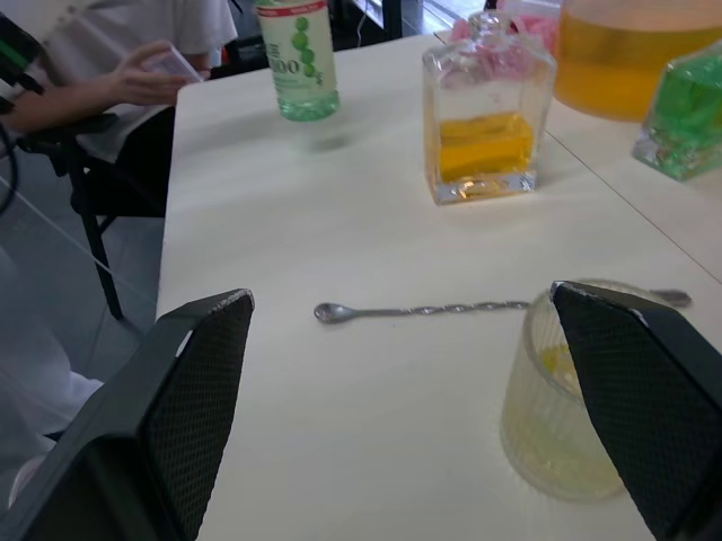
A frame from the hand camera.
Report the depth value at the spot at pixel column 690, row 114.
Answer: 36.2 centimeters, roughly.
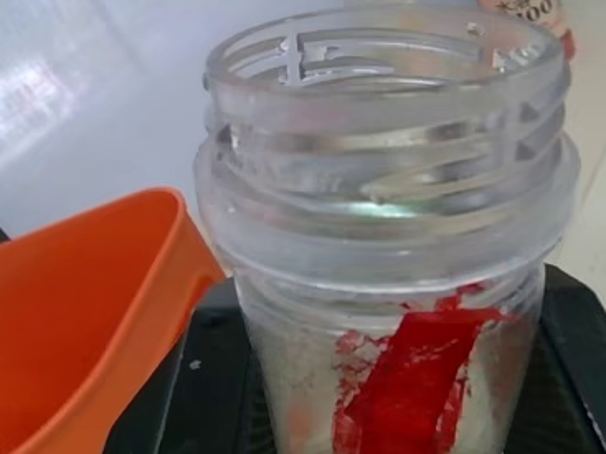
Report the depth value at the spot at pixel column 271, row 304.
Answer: 6.6 centimeters, roughly.
